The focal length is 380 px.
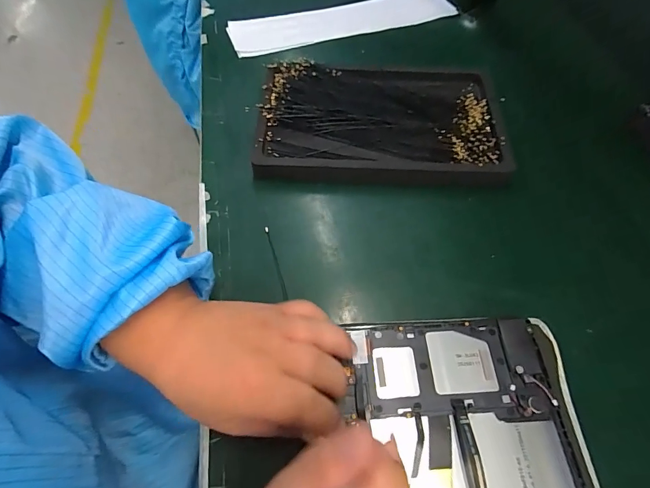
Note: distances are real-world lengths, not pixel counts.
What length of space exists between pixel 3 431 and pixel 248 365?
0.366ft

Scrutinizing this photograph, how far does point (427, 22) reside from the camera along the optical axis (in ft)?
1.653

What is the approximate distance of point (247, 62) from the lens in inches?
18.80

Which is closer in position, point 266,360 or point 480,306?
point 266,360

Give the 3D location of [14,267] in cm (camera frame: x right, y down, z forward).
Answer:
(-17.6, 1.3, 21.6)

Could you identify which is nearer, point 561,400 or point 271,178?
point 561,400

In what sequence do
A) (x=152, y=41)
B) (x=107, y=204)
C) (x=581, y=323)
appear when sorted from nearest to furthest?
(x=107, y=204)
(x=581, y=323)
(x=152, y=41)

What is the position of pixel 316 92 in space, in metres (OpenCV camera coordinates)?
(-0.010, -0.166, 0.415)

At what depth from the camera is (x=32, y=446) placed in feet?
0.595

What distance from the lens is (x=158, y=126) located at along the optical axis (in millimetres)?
1678

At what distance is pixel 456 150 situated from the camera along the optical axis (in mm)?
367

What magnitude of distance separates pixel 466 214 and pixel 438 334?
12.6 centimetres

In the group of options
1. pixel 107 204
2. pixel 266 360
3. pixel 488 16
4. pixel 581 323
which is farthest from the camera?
pixel 488 16

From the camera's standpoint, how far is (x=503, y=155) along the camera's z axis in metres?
0.358

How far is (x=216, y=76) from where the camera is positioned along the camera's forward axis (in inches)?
18.29

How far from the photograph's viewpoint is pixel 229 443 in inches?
10.33

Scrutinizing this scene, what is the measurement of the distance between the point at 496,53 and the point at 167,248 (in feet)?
1.534

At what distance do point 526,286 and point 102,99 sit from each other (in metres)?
1.845

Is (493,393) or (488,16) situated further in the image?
(488,16)

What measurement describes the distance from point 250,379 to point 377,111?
298 millimetres

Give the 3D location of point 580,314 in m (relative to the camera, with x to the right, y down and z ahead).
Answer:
(0.201, 0.056, 0.298)

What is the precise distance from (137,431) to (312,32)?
19.24 inches

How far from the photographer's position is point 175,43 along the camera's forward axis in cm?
88.1
